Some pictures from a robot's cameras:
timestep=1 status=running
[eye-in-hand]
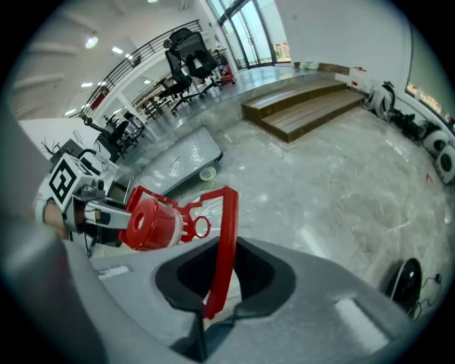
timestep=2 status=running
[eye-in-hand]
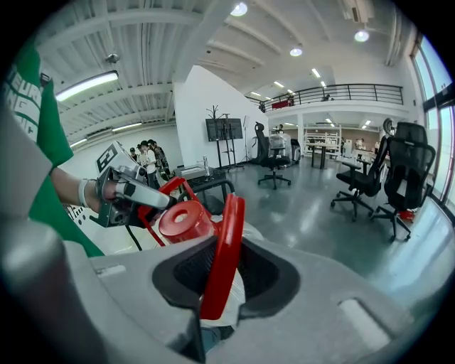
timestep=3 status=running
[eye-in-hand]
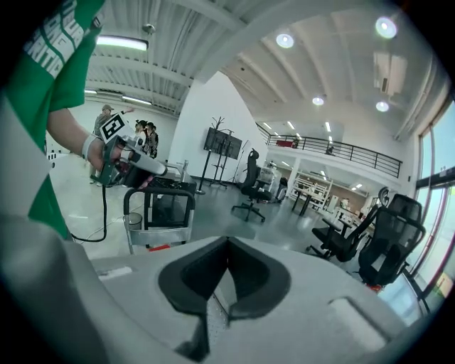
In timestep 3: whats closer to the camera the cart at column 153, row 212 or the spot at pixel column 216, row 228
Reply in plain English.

Should be the cart at column 153, row 212.

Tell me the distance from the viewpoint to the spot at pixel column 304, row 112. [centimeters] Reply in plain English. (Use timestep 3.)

I'd say 482 cm.

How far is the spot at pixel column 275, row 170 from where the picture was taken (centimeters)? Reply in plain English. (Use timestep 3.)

314 cm from the camera.

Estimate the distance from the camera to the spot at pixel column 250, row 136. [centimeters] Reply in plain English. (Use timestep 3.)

Close to 393 cm.

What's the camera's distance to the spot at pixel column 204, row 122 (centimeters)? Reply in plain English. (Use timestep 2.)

The spot at pixel column 204, row 122 sits about 292 cm away.

